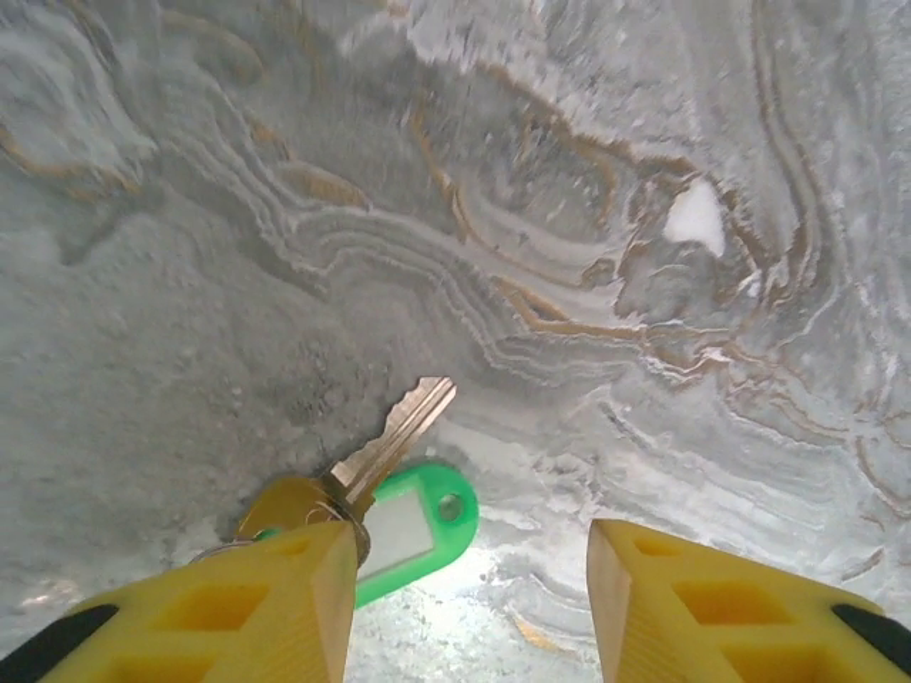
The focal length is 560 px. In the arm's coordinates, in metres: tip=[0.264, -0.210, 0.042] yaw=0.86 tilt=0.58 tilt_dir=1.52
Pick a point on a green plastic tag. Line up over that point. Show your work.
Green plastic tag: pixel (413, 520)
Going straight down, the gripper lands at: (413, 499)
Gap right in the image ≈ 0.000 m
Gap up in the image ≈ -0.004 m
Image right, in the arm's axes = (cos(yaw), sin(yaw)) = (cos(0.86), sin(0.86)) = (0.652, 0.758)
Image up, in the arm's axes = (-sin(yaw), cos(yaw)) = (-0.758, 0.652)
Move = gap right · image right + gap up · image up = 0.000 · (0.652, 0.758) + (-0.004) · (-0.758, 0.652) = (0.003, -0.003) m
Target = tip + move = (0.264, -0.210) + (0.003, -0.003) = (0.267, -0.213) m
Length of the move = √(0.003² + (-0.003)²) = 0.004 m
Already lined up (within 0.02 m)? 0.004 < 0.02, so yes
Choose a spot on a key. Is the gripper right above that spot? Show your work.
Key: pixel (403, 430)
Going straight down, the gripper lands at: (413, 499)
Gap right in the image ≈ -0.002 m
Gap up in the image ≈ 0.014 m
Image right, in the arm's axes = (cos(yaw), sin(yaw)) = (cos(0.86), sin(0.86)) = (0.652, 0.758)
Image up, in the arm's axes = (-sin(yaw), cos(yaw)) = (-0.758, 0.652)
Move = gap right · image right + gap up · image up = -0.002 · (0.652, 0.758) + 0.014 · (-0.758, 0.652) = (-0.012, 0.008) m
Target = tip + move = (0.264, -0.210) + (-0.012, 0.008) = (0.252, -0.202) m
Length of the move = √((-0.012)² + 0.008²) = 0.014 m
Lined up (within 0.02 m)? 0.014 < 0.02, so yes
